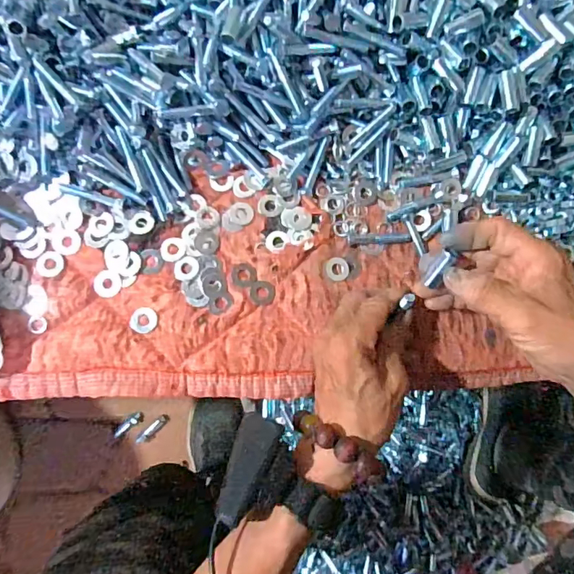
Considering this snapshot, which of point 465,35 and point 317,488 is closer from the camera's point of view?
point 317,488

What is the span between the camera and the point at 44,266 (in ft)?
1.42

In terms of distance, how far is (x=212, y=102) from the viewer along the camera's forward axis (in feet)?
1.31

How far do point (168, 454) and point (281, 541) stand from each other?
0.57m

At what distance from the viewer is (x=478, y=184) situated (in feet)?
1.40

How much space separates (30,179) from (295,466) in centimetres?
32.1

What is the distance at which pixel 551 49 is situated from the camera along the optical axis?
1.224 ft

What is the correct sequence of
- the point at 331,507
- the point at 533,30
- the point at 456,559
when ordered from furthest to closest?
the point at 456,559 > the point at 533,30 > the point at 331,507

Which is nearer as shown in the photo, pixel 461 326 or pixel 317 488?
pixel 317 488

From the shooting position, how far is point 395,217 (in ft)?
1.41

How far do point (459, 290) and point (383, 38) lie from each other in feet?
0.75

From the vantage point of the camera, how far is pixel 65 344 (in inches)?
16.56

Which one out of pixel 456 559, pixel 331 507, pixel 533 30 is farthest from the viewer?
pixel 456 559

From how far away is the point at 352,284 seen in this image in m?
0.43

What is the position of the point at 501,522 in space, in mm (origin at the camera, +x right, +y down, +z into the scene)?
(356, 391, 782)

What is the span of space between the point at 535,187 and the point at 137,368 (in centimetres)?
38.5

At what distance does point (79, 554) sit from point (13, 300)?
0.20m

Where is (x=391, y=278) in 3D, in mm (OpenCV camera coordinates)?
(95, -8, 430)

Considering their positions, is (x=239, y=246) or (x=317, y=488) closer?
(x=317, y=488)

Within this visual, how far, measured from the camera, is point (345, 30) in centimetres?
39.4

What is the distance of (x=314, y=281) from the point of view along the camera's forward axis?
0.42 metres

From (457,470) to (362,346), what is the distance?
1.824 feet

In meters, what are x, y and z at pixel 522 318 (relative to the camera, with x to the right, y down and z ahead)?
(0.159, 0.021, 0.312)
